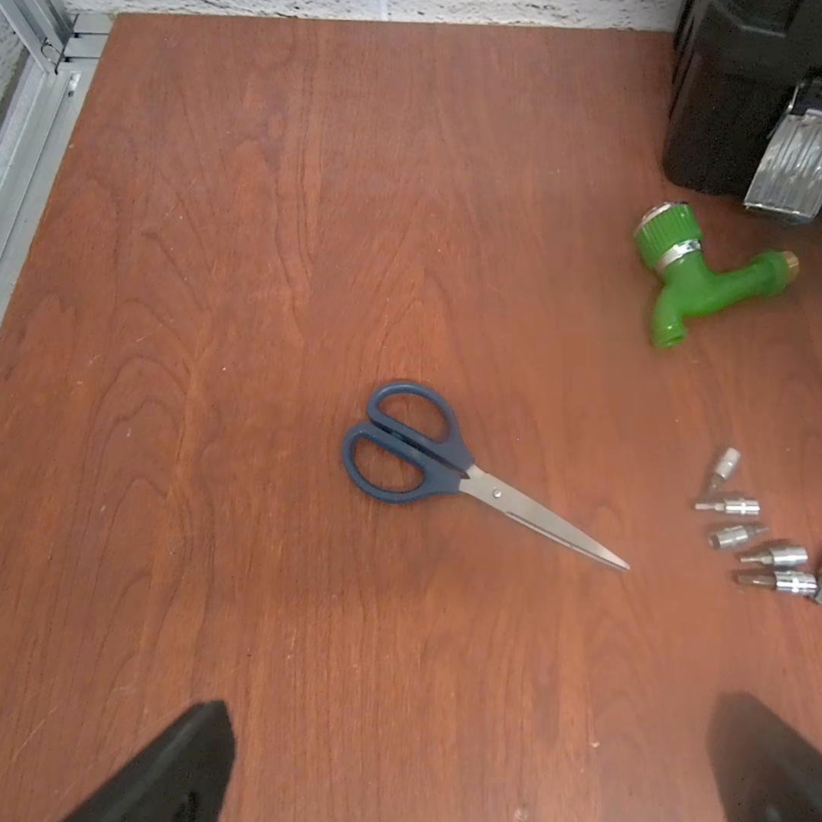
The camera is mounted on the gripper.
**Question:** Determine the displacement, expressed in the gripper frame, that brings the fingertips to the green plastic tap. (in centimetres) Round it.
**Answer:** 14 right, 2 up, 26 forward

